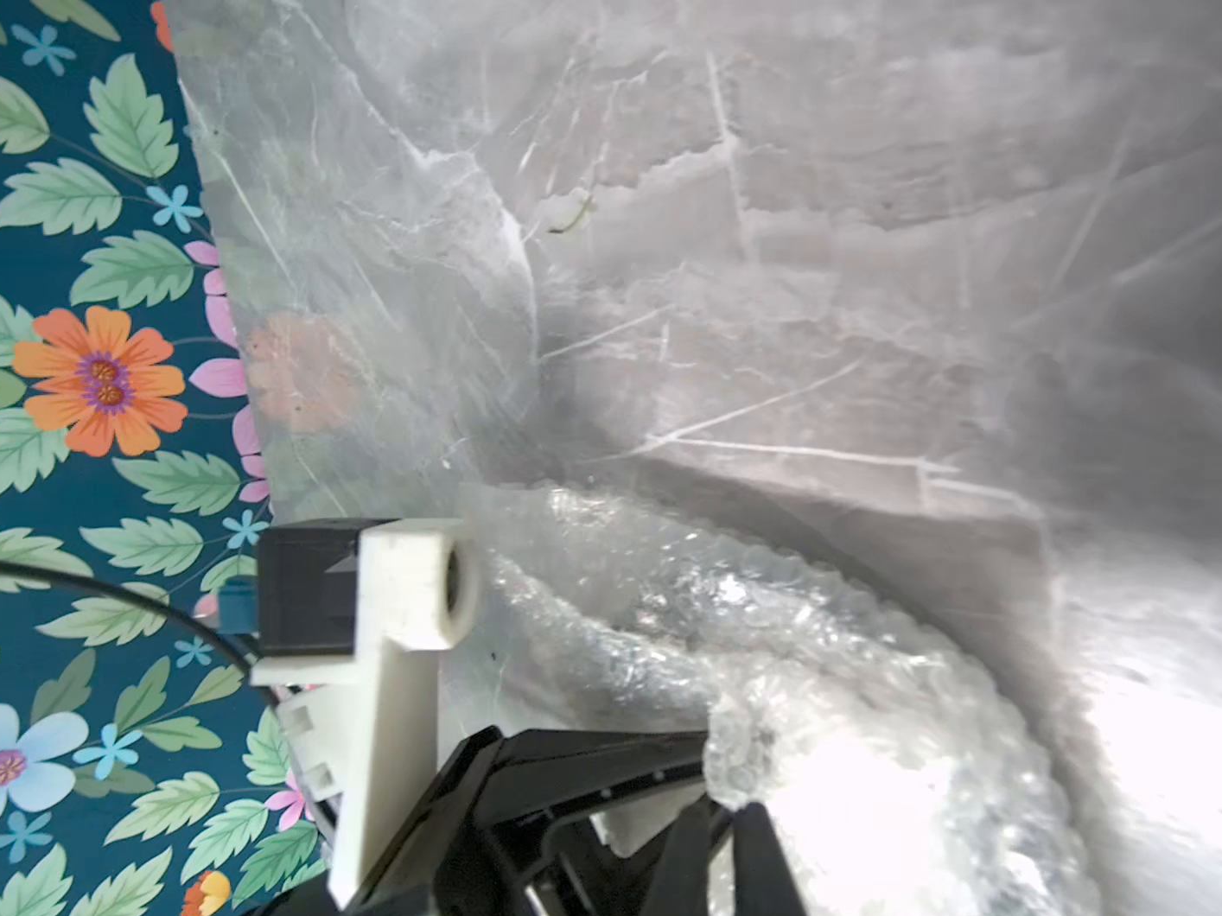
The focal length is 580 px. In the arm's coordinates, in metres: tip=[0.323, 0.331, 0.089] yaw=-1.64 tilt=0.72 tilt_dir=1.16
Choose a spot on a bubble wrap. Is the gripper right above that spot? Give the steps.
Bubble wrap: at (906, 801)
Spot straight below the gripper: (860, 678)
Gap right in the picture ~ 0.014 m
Gap up in the picture ~ -0.026 m
Picture right, in the arm's axes = (cos(yaw), sin(yaw)) = (cos(-1.64), sin(-1.64)) = (-0.069, -0.998)
Picture up, in the arm's axes = (-sin(yaw), cos(yaw)) = (0.998, -0.069)
Move = gap right * picture right + gap up * picture up = 0.014 * (-0.069, -0.998) + (-0.026) * (0.998, -0.069) = (-0.027, -0.012) m
Target = tip + move = (0.323, 0.331) + (-0.027, -0.012) = (0.296, 0.319) m
Distance to move = sqrt((-0.027)**2 + (-0.012)**2) = 0.030 m
Lined up (within 0.02 m)? 0.030 >= 0.02, so no
